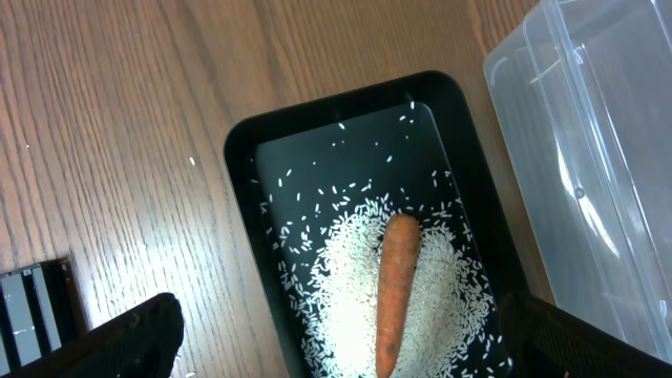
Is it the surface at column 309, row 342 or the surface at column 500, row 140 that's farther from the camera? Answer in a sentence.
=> The surface at column 500, row 140 is more distant.
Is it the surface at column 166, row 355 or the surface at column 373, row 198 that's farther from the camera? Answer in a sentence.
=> The surface at column 373, row 198 is more distant.
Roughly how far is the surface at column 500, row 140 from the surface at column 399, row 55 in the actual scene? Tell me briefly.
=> Around 11.9 cm, point to point.
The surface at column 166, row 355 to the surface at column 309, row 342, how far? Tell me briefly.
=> Just about 19.7 cm.
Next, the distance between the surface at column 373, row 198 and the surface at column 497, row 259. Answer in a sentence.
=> The distance is about 11.5 cm.
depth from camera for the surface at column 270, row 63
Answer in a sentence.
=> That's 28.7 cm.
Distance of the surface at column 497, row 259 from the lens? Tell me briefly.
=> Looks like 28.2 cm.
